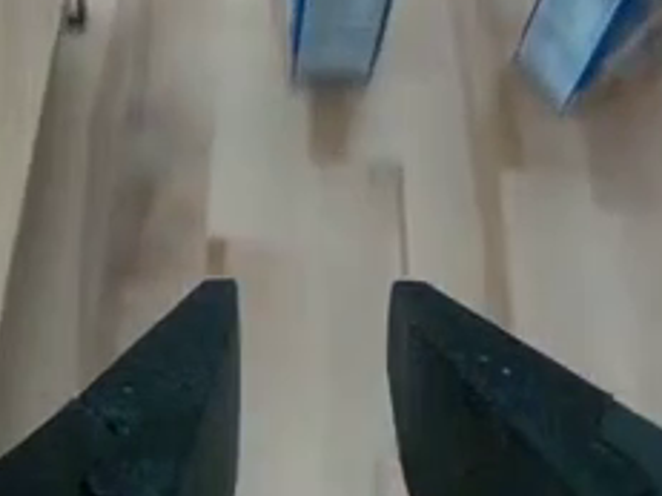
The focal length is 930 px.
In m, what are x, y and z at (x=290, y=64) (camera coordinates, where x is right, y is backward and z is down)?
(-0.020, -0.451, -0.090)

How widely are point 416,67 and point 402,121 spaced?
1.37 inches

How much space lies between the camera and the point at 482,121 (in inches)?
17.65

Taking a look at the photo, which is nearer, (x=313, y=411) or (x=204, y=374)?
(x=204, y=374)

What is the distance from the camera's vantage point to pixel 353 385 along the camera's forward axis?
1.254ft

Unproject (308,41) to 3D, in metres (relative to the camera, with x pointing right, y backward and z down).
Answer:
(-0.011, -0.421, -0.095)

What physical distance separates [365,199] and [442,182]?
1.47 inches

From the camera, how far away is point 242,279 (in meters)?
0.398

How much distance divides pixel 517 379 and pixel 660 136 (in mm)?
404

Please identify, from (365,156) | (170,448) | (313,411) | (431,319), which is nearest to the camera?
(170,448)

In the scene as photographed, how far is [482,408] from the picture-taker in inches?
3.07

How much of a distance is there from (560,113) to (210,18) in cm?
17.8

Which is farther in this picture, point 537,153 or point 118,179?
point 537,153

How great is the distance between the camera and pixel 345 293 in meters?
0.400

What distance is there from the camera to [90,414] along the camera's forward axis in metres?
0.071

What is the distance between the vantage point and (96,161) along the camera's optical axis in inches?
16.36

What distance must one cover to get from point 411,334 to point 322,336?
29.5 cm

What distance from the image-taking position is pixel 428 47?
1.531ft

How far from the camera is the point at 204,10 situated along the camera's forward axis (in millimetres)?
463

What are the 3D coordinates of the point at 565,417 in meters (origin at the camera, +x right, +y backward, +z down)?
(0.018, -0.075, 0.013)

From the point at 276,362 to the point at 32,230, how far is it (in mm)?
121

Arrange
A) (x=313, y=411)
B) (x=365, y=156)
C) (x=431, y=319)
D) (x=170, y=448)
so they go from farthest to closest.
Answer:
(x=365, y=156)
(x=313, y=411)
(x=431, y=319)
(x=170, y=448)

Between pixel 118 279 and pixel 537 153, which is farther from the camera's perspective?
pixel 537 153
